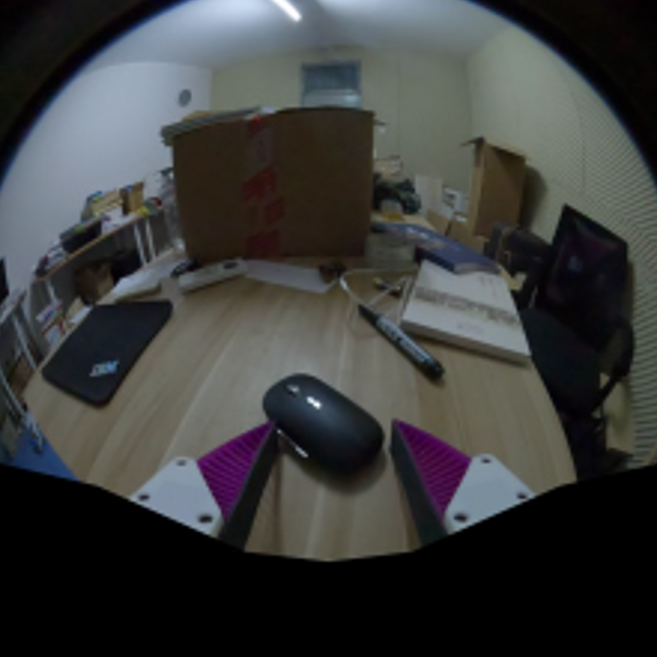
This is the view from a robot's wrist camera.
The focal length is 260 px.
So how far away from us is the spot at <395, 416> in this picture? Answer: 21 cm.
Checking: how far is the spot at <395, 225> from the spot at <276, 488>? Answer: 65 cm.
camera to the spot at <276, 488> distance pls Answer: 16 cm.
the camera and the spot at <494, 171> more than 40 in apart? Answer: Yes.
